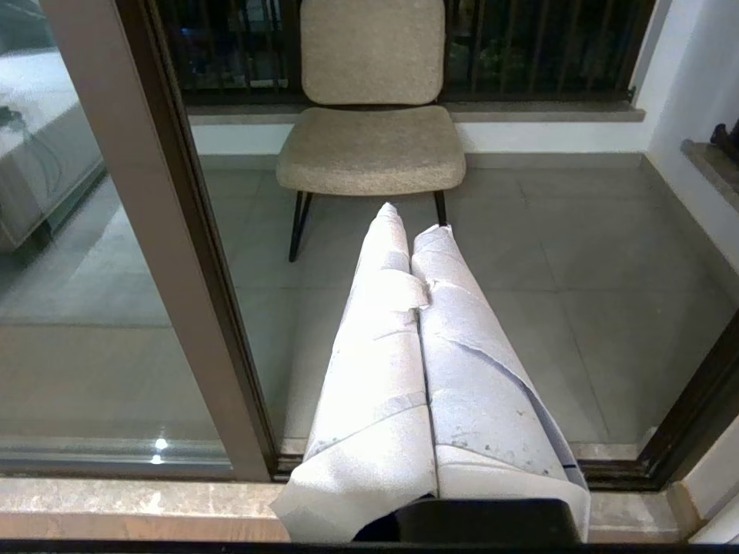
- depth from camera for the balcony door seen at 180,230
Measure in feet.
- Depth: 2.3 ft.
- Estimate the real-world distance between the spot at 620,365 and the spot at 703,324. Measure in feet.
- The distance is about 1.2 ft.
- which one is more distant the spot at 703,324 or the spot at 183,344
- The spot at 703,324 is further away.
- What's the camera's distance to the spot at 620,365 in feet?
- About 4.9 ft from the camera.
